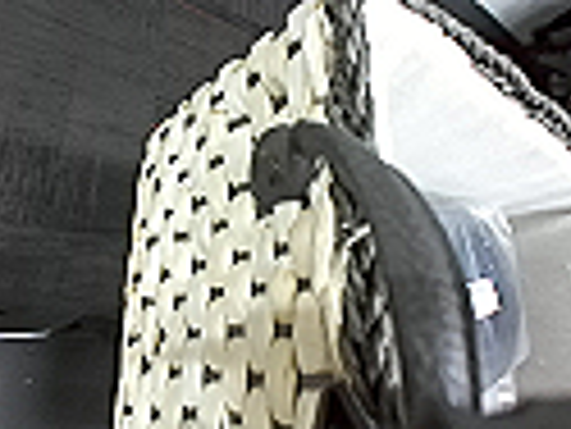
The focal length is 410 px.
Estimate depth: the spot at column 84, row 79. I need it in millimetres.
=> 675 millimetres
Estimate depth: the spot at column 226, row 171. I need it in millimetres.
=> 199 millimetres
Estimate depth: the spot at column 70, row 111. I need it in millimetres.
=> 653 millimetres
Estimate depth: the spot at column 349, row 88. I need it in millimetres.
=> 155 millimetres
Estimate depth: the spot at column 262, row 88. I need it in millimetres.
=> 183 millimetres
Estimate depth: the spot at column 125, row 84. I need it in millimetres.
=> 718 millimetres
